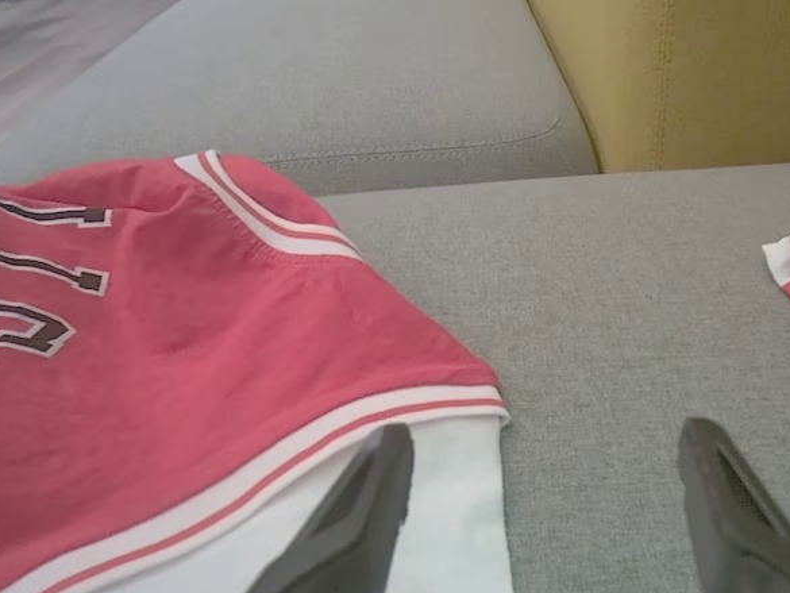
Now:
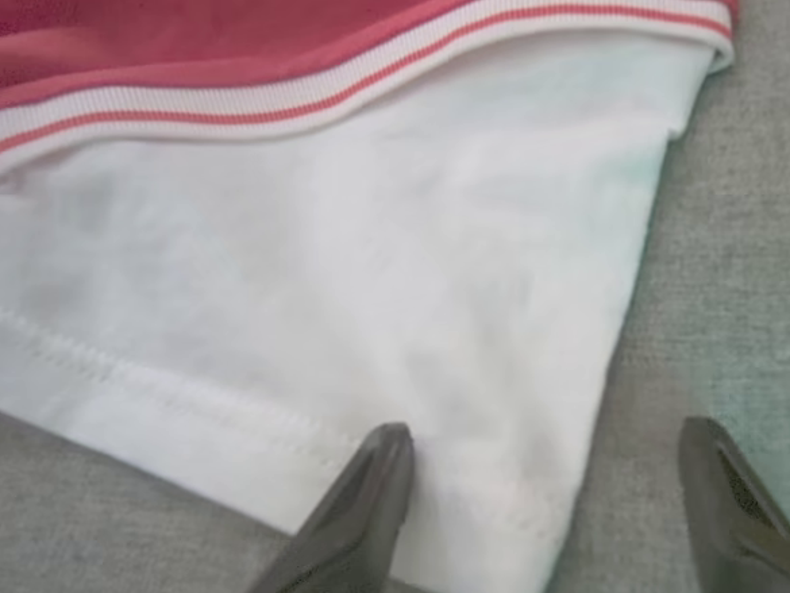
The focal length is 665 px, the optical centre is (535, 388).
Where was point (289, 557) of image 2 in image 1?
on the gripper
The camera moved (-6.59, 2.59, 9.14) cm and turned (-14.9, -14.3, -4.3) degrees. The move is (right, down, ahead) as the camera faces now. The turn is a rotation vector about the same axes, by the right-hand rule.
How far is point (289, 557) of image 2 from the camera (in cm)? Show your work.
Match in image 1: it moves with the camera, so can't triangulate
Depth ≈ 8.1 cm
